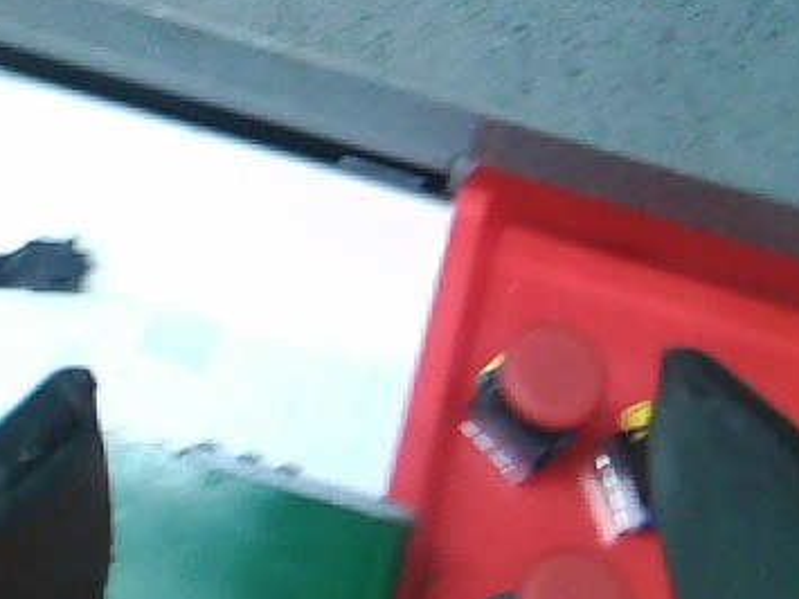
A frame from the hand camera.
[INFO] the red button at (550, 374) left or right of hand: right
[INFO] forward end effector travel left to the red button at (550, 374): 235 mm
